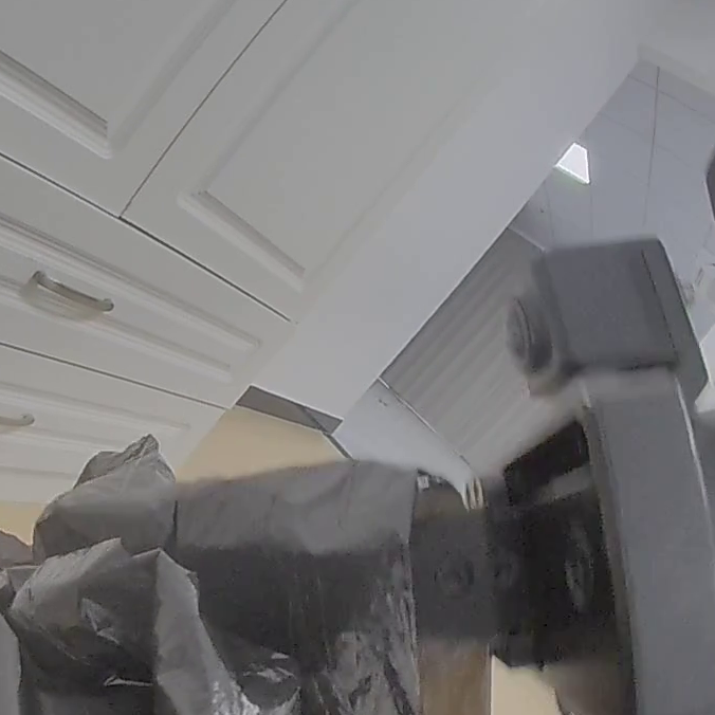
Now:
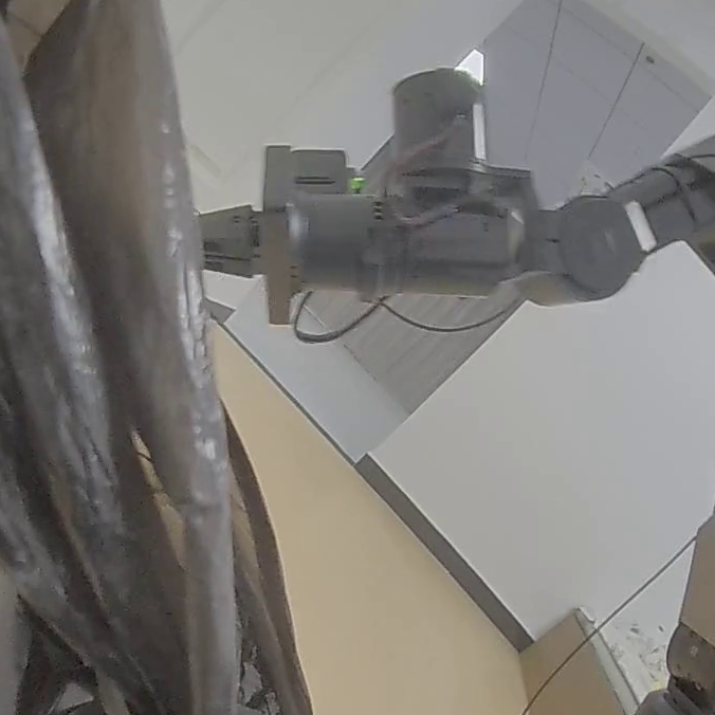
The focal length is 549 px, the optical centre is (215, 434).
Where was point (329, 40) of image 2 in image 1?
[409, 127]
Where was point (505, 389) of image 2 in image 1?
hidden
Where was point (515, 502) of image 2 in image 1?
hidden
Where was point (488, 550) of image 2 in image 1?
hidden
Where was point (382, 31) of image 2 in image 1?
[466, 114]
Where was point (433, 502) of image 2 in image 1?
hidden
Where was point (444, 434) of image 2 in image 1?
hidden
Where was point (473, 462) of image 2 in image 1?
hidden
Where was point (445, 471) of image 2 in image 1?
hidden
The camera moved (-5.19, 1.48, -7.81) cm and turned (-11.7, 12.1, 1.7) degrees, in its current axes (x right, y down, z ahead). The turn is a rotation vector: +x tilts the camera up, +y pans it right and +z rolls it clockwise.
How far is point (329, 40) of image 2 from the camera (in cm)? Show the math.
Same point in image 1: (409, 127)
Lens distortion: too large to triangulate
Depth ≈ 70.9 cm
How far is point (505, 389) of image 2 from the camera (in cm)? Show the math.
Same point in image 1: hidden, so can't triangulate
Depth ≈ 209.3 cm
